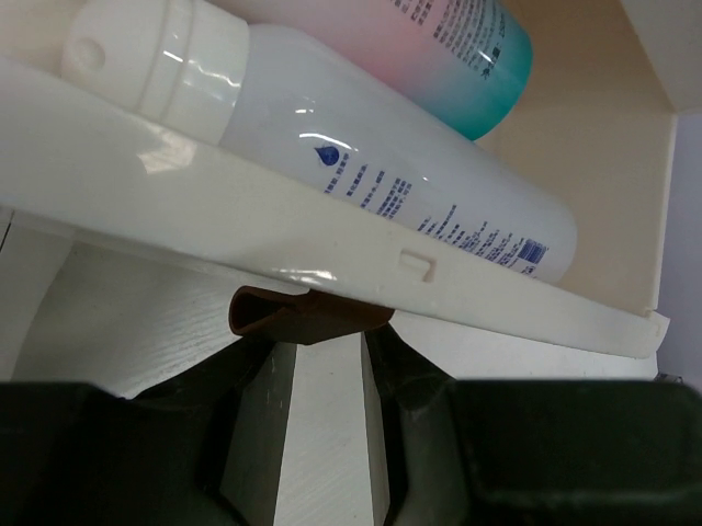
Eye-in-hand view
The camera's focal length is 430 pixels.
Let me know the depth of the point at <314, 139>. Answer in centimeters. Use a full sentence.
The point at <314, 139> has a depth from the camera of 9.2 centimeters.

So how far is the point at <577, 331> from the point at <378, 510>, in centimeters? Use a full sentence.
The straight-line distance between the point at <577, 331> and the point at <378, 510> is 7.8 centimeters.

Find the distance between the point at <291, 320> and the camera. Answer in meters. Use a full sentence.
Relative to the camera, the point at <291, 320> sits at a depth of 0.097 meters.

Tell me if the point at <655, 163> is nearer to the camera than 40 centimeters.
yes

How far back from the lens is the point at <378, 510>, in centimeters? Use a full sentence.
From the lens, the point at <378, 510> is about 7.7 centimeters away.

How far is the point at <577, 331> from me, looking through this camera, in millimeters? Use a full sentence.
The point at <577, 331> lies at roughly 121 millimeters from the camera.

